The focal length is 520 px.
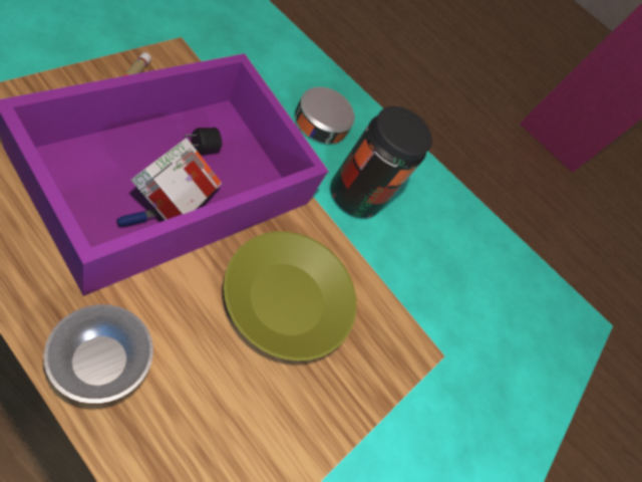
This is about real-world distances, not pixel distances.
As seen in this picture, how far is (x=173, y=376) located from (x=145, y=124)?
0.32m

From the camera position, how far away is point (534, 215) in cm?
194.5

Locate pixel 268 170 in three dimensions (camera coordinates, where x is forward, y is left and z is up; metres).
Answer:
(0.702, 0.070, 0.095)

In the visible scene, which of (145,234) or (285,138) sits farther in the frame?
(285,138)

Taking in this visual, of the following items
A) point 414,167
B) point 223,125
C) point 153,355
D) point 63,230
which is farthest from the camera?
point 223,125

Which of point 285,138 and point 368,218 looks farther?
point 368,218

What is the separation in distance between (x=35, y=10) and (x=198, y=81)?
247mm

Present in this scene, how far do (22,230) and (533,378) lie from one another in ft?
2.12

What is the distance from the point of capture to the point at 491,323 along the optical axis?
722 mm

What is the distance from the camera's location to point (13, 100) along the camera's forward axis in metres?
0.53

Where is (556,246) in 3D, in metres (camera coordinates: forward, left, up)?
(1.906, -0.855, -0.020)

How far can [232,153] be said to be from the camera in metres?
0.69

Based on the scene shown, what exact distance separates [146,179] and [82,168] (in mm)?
103

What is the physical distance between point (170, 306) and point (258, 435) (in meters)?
0.16

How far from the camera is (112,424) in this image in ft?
1.61

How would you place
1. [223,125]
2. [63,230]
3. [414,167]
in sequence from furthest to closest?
[223,125]
[414,167]
[63,230]

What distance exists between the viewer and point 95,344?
51.4 centimetres

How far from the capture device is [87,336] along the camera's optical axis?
1.686 ft

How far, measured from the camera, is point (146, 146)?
64.9 centimetres

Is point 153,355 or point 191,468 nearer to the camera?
point 191,468

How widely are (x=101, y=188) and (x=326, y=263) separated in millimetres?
276

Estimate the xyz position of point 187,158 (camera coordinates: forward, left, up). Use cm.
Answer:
(60.2, 15.4, 9.5)

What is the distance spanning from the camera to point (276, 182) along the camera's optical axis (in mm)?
604
